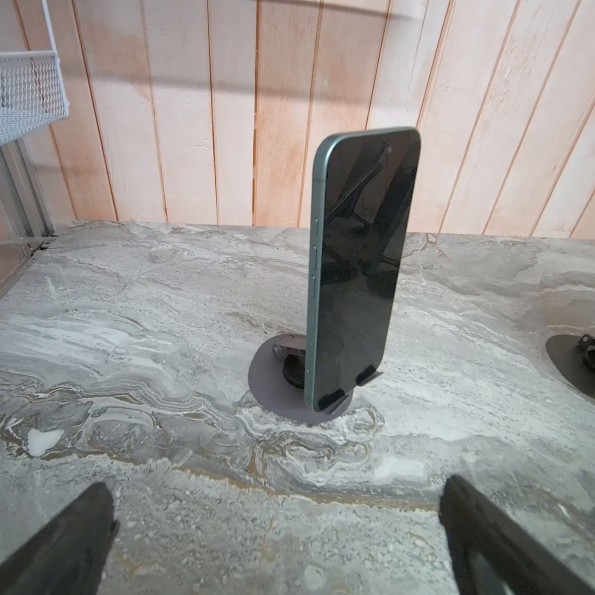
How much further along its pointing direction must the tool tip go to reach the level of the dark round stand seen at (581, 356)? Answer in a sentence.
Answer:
Only counting the approach direction, the dark round stand seen at (581, 356) is forward of the fingertip plane by 0.189 m.
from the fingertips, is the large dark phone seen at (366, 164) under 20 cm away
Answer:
yes
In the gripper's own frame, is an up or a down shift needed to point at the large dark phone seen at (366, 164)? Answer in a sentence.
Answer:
For pointing at the large dark phone seen at (366, 164), the required vertical shift in gripper coordinates is up.
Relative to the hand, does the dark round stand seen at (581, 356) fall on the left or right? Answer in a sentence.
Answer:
For alignment with the dark round stand seen at (581, 356), the direction of travel is right.
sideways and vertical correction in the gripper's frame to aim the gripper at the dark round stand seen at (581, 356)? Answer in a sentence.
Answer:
The in-plane displacement from the gripper axis to the dark round stand seen at (581, 356) amounts to 0.283 m to the right and 0.086 m down.
